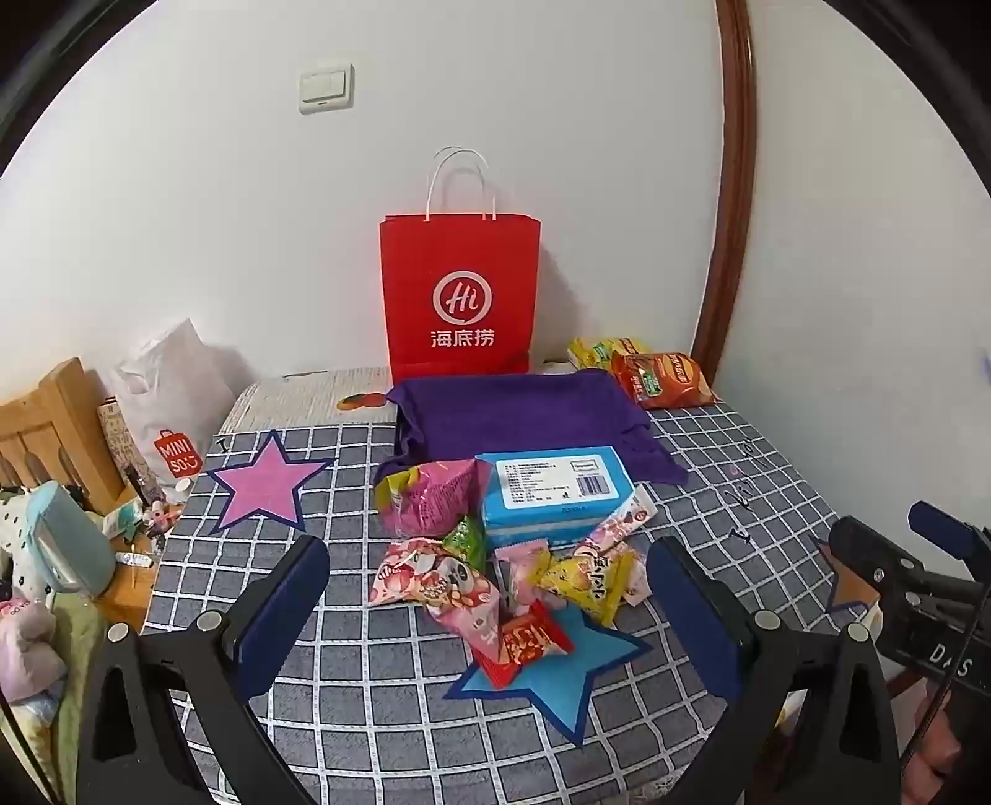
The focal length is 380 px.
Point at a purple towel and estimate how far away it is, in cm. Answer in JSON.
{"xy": [452, 417], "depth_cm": 54.2}
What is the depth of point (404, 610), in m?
0.304
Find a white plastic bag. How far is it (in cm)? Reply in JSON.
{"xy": [170, 389], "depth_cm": 44.7}
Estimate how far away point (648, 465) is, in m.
0.444
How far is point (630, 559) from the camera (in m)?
0.294
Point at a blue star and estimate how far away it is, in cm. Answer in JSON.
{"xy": [555, 683], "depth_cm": 24.9}
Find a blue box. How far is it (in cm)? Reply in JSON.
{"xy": [552, 496], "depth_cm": 35.2}
